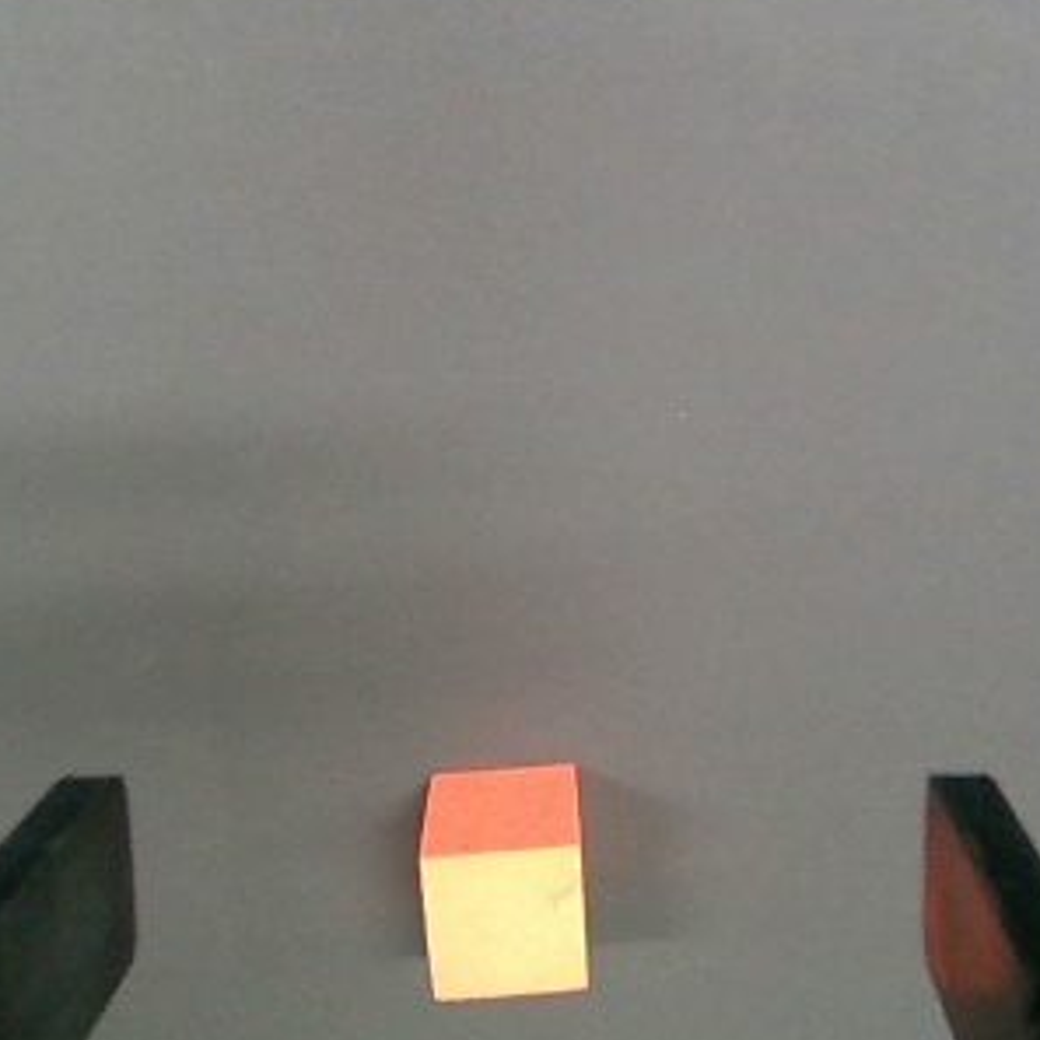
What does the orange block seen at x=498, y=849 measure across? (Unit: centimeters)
About 6.1 centimeters.

